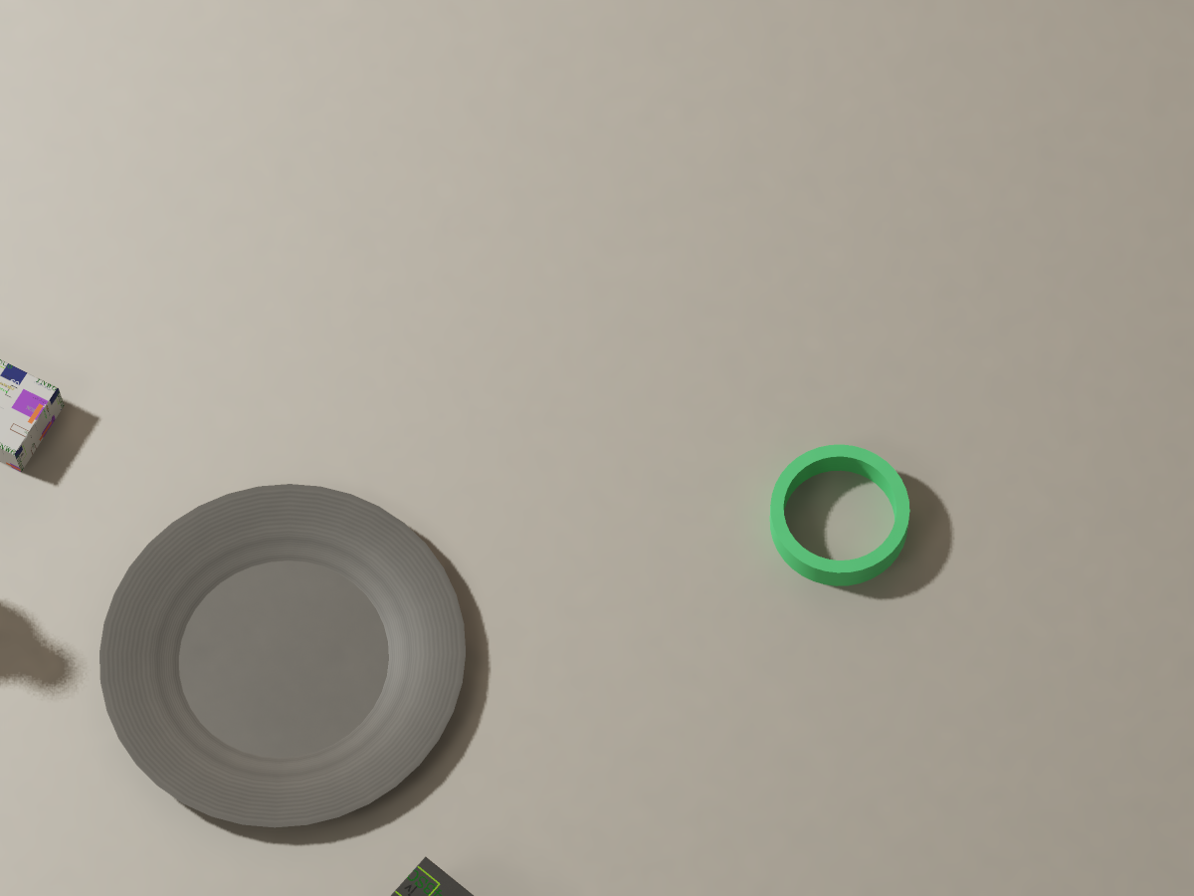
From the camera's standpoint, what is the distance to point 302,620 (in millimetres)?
2811

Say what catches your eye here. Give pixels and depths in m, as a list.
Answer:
- plate [282, 655]: 2.801 m

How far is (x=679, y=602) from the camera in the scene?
2.815 metres

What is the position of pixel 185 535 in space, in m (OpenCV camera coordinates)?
(-0.278, 0.059, 2.828)

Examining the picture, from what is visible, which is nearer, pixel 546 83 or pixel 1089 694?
pixel 1089 694

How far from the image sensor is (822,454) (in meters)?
2.830

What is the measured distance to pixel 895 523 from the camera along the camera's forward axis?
9.215 feet

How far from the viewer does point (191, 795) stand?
108.34 inches

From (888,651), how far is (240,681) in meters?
0.434

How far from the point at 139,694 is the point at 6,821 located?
12.1 centimetres

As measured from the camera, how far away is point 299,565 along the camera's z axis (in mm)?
2827

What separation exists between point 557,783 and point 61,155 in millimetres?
589

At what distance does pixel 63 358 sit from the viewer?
289.7cm

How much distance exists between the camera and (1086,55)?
2.977m

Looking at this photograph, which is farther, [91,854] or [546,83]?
[546,83]

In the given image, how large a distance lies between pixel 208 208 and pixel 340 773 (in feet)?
1.433

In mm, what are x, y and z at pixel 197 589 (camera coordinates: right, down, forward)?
(-269, 96, 2819)
